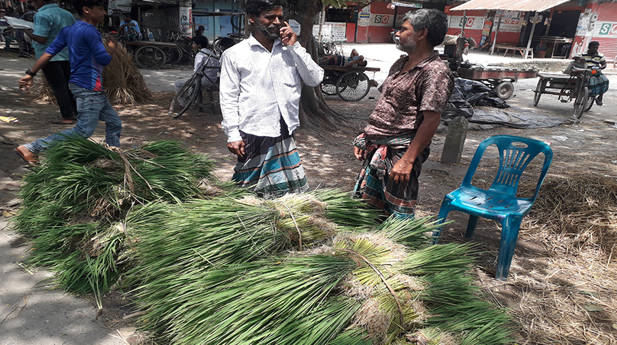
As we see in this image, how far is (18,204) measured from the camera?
9.51 feet

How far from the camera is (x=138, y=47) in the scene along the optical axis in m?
11.4

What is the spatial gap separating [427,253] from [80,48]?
3.00 m

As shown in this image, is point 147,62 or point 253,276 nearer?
point 253,276

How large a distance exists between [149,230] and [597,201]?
3.28 metres

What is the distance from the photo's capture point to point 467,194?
2728 millimetres

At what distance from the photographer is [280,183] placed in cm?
249

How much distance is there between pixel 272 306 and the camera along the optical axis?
1.38 meters

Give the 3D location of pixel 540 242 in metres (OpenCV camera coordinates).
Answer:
(1.77, 0.54, 3.06)

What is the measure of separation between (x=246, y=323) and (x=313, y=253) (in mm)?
377

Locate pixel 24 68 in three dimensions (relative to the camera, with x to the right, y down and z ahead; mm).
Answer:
(-6767, -2478, 9432)

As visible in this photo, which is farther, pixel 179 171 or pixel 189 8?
pixel 189 8

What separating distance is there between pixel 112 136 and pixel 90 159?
3.51ft

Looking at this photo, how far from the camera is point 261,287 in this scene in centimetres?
145

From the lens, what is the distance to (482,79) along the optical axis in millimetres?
9012

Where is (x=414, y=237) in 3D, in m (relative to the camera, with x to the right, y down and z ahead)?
(0.50, 0.31, 1.88)

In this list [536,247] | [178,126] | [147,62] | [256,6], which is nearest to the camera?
[256,6]

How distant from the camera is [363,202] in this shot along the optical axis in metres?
2.26

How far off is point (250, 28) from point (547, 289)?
187 inches

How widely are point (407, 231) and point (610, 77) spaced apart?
17.8 meters

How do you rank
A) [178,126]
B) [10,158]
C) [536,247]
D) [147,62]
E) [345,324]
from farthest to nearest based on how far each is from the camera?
[147,62] → [178,126] → [10,158] → [536,247] → [345,324]

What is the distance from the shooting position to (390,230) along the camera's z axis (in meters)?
1.85

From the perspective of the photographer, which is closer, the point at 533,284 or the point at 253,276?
the point at 253,276
